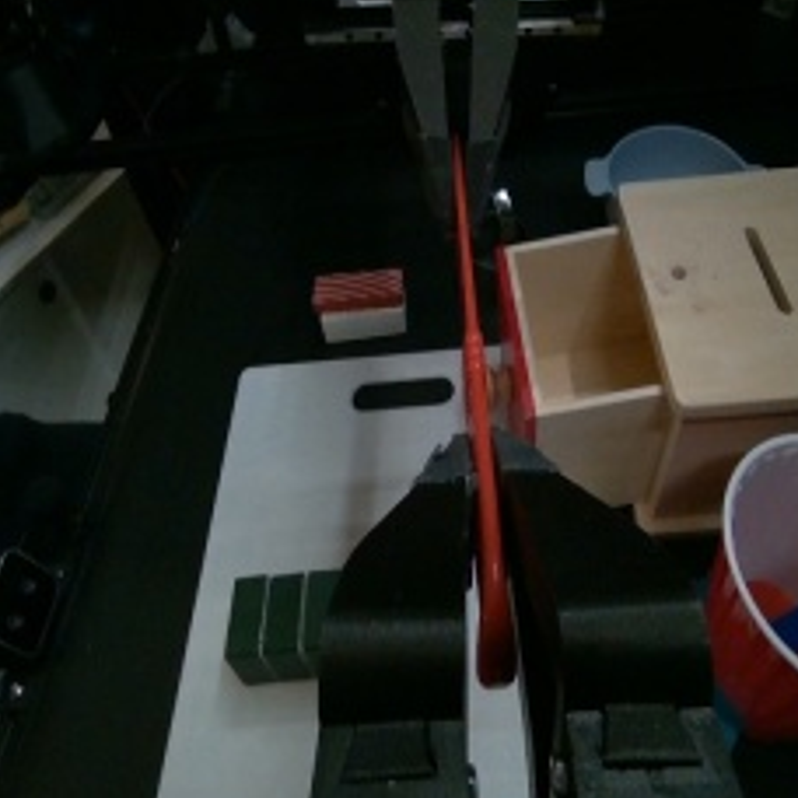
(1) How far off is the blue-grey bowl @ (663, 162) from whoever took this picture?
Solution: 52.0 centimetres
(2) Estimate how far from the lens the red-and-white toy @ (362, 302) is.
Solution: 43.3 centimetres
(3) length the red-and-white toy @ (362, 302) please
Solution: 7.0 centimetres
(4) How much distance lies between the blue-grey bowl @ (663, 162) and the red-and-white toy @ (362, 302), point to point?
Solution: 30.8 centimetres
